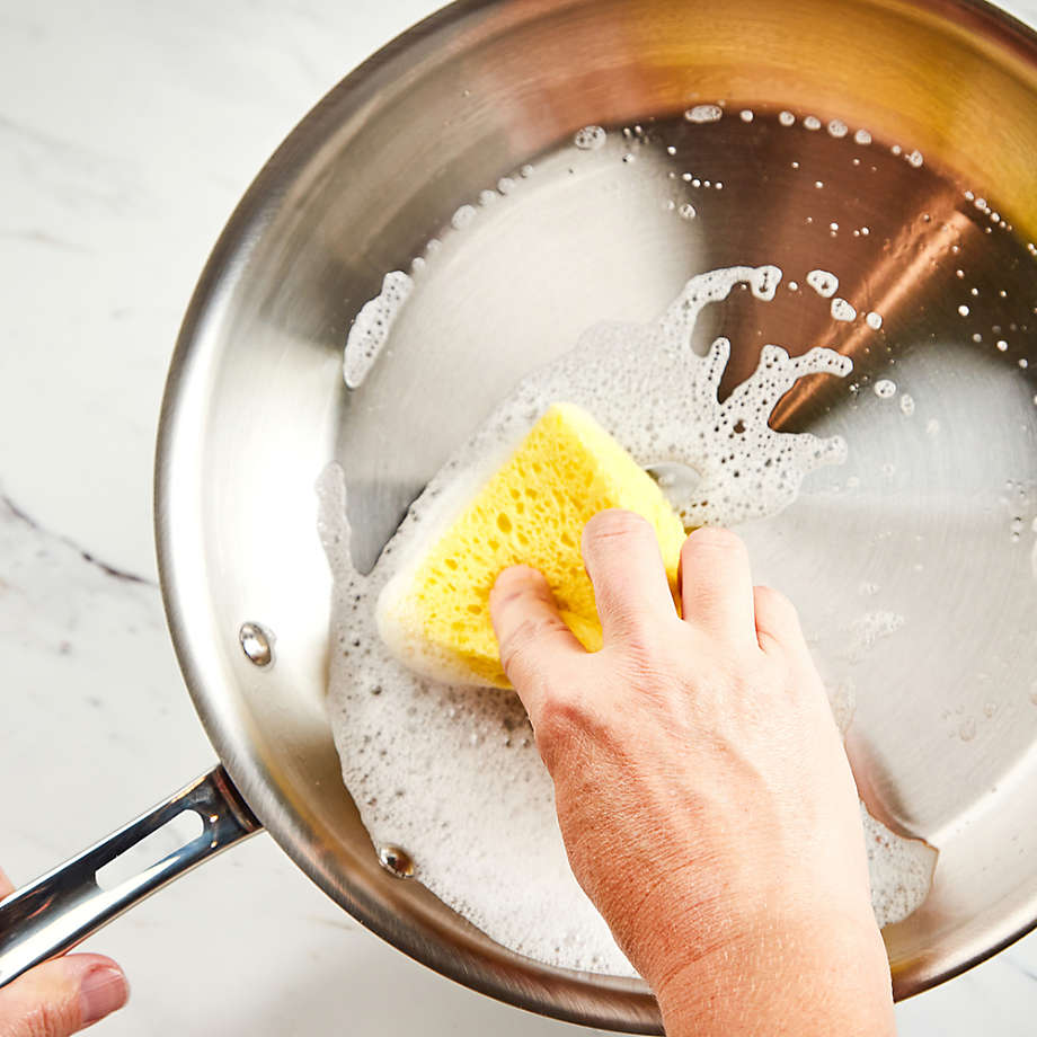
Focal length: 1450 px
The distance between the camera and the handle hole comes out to 17 in.
